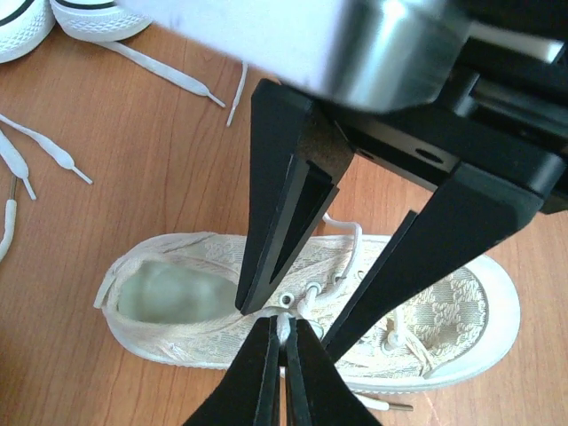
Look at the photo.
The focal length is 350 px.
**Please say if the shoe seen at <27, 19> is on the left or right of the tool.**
Left.

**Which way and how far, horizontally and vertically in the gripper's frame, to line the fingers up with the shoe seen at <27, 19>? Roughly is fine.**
Left: 0.20 m, then up: 0.10 m.

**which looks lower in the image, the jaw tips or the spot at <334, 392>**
The spot at <334, 392>.

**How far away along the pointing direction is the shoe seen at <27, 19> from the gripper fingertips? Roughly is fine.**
Approx. 0.23 m.

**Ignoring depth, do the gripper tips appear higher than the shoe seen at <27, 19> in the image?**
No.

